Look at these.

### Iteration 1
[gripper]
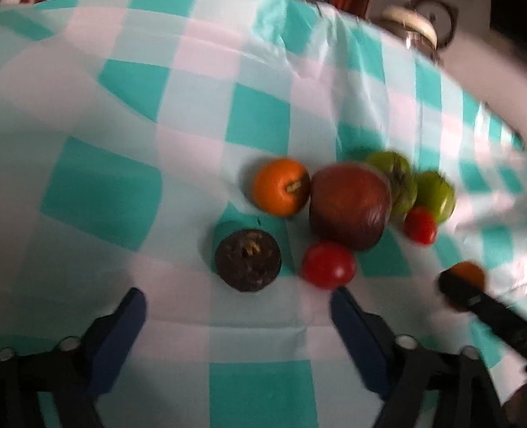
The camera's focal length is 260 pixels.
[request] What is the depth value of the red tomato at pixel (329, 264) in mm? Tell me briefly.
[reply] I'd estimate 150 millimetres.
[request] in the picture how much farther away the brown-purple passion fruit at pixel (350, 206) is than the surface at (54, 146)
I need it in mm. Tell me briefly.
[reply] 68 millimetres more distance.
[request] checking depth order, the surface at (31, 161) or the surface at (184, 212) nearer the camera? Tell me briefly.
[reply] The surface at (31, 161), it seems.

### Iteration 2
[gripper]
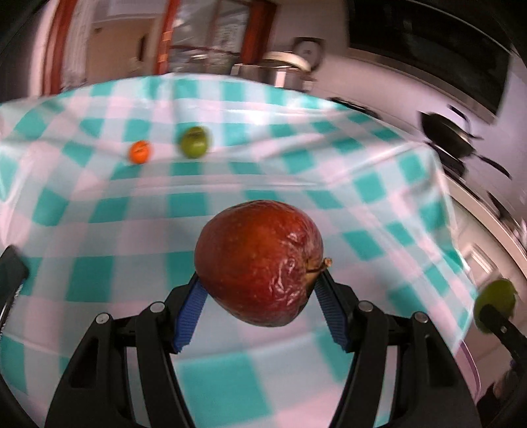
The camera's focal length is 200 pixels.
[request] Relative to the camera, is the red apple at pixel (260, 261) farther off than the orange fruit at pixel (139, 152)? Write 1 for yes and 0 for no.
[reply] 0
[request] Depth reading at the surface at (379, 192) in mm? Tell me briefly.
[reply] About 357 millimetres from the camera.
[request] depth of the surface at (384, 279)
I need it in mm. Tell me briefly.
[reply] The depth is 215 millimetres.
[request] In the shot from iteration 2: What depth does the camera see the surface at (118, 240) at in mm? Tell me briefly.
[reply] Around 187 millimetres.
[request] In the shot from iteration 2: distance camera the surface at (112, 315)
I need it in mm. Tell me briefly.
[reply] 122 millimetres, roughly.
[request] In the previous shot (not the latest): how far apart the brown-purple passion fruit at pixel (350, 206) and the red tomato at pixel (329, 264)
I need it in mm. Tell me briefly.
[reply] It's about 38 millimetres.
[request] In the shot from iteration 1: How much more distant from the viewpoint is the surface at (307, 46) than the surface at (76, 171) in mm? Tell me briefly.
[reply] My estimate is 121 millimetres.
